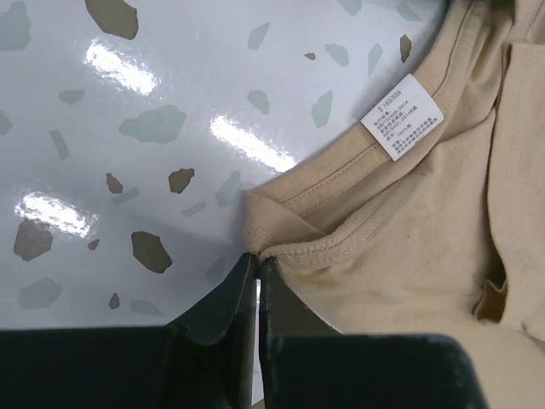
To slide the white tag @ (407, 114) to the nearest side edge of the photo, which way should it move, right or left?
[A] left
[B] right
[B] right

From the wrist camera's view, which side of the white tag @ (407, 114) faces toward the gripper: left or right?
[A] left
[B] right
[A] left

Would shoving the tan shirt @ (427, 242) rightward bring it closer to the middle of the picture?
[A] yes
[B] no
[B] no

